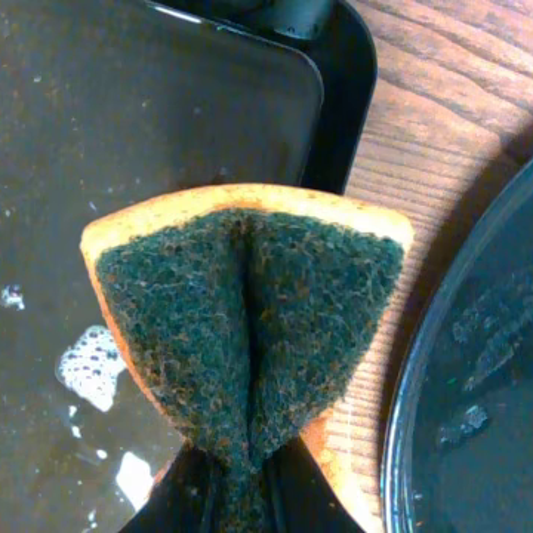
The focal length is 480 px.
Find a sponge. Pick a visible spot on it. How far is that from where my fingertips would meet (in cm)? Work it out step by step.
Where the fingertips would meet: pixel (238, 437), depth ≈ 9.5 cm
Sponge: pixel (243, 271), depth ≈ 8.2 cm
Ahead = object depth − fingertip depth = 8.2 − 9.5 = -1.3 cm
Right of the fingertips ≈ 0.1 cm
Down from the fingertips ≈ -3.3 cm
Distance = √(ahead² + right² + down²) = √((-1.3)² + 0.1² + (-3.3)²) = 3.5 cm
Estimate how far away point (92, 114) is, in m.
0.187
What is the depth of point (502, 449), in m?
0.228
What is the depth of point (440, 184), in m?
0.212
